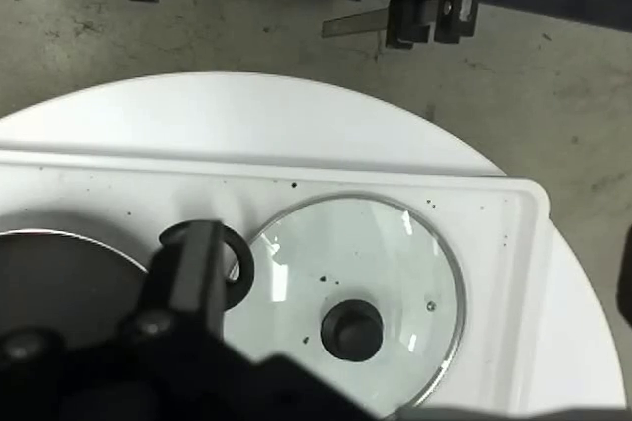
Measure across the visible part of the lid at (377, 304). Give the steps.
Real size ~ 23.3 cm
Opposite edges: (250, 248), (458, 341)
Apparent size = sqrt((458 - 250)**2 + (341 - 248)**2) = 228 px
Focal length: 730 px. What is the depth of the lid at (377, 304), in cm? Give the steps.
Depth = focal length * real size / apparent size = 730 * 23.3 / 228 = 74.6 cm
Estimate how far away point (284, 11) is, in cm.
150.9
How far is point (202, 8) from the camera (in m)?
1.47
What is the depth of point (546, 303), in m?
0.76
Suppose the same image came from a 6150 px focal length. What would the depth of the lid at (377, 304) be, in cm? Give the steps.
Depth = focal length * real size / apparent size = 6150 * 23.3 / 228 = 628.5 cm
